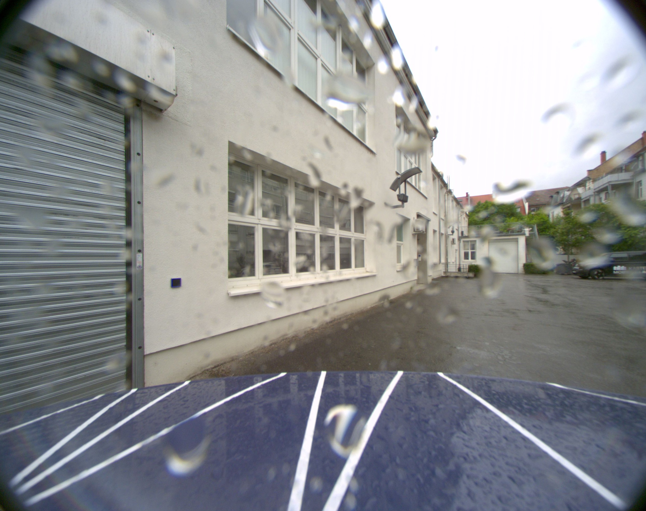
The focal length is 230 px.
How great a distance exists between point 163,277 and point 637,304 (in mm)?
13811

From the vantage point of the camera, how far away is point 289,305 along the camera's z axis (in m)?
4.03

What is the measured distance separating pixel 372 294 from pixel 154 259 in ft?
17.8

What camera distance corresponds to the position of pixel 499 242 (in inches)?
957

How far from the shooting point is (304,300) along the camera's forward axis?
14.2 ft

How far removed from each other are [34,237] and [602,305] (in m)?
13.3

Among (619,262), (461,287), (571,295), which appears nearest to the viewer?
(571,295)

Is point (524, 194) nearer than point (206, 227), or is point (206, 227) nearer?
point (206, 227)

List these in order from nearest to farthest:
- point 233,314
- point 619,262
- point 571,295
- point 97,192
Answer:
point 97,192, point 233,314, point 571,295, point 619,262

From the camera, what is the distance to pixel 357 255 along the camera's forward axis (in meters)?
7.28

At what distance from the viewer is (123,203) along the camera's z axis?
2236mm

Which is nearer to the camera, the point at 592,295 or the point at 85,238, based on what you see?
the point at 85,238

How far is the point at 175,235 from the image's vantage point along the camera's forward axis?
2.62m

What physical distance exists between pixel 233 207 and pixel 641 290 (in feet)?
62.0

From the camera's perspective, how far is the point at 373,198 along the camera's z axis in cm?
674

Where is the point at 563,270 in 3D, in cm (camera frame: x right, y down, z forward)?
(2086, 105, 1979)

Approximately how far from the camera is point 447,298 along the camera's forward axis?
29.2 feet

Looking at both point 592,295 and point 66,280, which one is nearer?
point 66,280

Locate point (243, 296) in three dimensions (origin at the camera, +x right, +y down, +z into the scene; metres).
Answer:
(-1.31, 0.63, 3.67)

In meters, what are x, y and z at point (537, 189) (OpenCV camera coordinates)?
(55.07, -17.55, 58.43)

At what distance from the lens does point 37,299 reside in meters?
1.82

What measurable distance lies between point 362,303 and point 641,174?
42.0 m

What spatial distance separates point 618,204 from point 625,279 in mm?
21444
